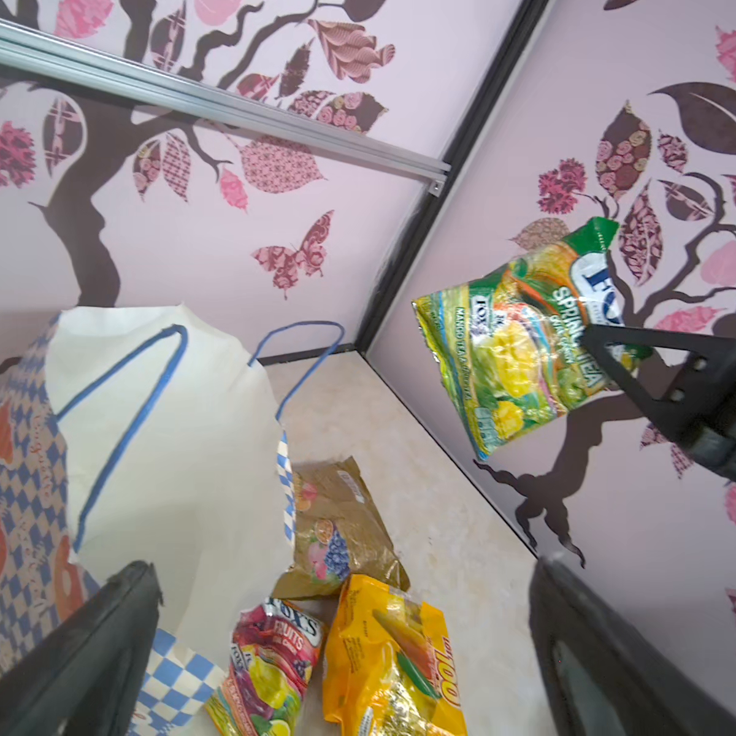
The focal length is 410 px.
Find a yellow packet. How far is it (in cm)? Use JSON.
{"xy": [391, 678], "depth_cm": 42.1}
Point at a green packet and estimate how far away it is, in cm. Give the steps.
Pixel: (505, 323)
Endpoints: (511, 262), (577, 405)
Size in the image = √((577 - 511)² + (405 - 262)²) = 157 px
True size ≈ 10.8 cm
Distance = focal length · true size / size in the image = 410 · 10.8 / 157 = 28.2 cm
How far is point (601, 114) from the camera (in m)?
0.655
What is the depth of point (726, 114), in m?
0.551
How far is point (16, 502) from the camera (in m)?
0.266
